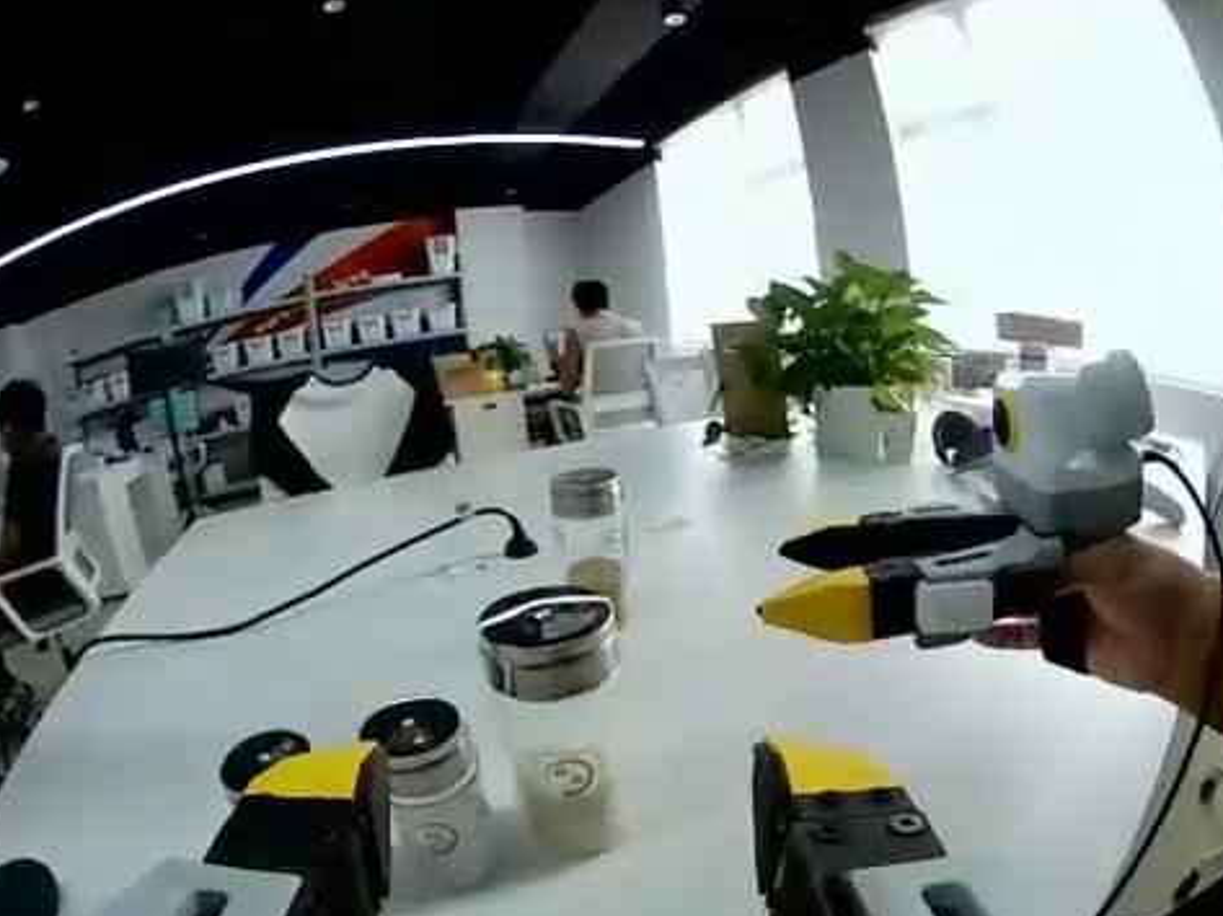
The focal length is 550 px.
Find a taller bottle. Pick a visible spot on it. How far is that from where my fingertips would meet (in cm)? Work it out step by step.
Where the fingertips would meet: pixel (565, 721), depth ≈ 12.4 cm
Taller bottle: pixel (588, 534), depth ≈ 41.0 cm
Ahead = object depth − fingertip depth = 41.0 − 12.4 = 28.6 cm
Right of the fingertips ≈ 1.2 cm
Down from the fingertips ≈ -3.3 cm
Distance = √(ahead² + right² + down²) = √(28.6² + 1.2² + (-3.3)²) = 28.8 cm
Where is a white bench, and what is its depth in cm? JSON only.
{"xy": [973, 749], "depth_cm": 23.3}
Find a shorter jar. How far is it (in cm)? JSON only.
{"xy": [427, 787], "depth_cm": 18.6}
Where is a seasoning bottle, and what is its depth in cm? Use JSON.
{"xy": [554, 723], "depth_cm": 20.0}
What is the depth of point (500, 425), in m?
2.96
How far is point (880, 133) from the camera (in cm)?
193.5
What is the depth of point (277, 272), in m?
4.35
